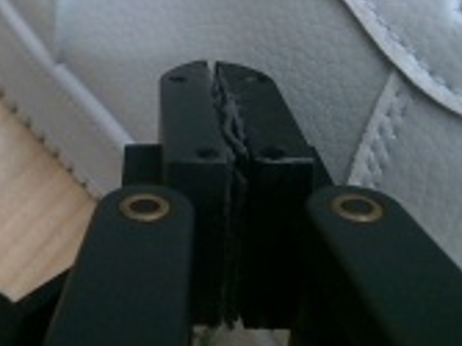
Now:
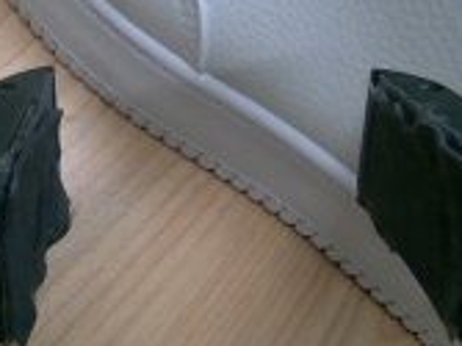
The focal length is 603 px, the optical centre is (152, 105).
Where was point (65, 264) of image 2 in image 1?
out of view
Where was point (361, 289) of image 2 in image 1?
hidden
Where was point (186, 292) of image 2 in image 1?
hidden
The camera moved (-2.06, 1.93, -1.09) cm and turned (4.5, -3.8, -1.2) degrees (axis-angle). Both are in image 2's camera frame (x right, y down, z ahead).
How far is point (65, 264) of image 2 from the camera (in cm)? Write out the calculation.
In image 1: out of view, so can't triangulate
Depth ≈ 13.8 cm
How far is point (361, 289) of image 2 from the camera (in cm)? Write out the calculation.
In image 1: hidden, so can't triangulate
Depth ≈ 15.5 cm
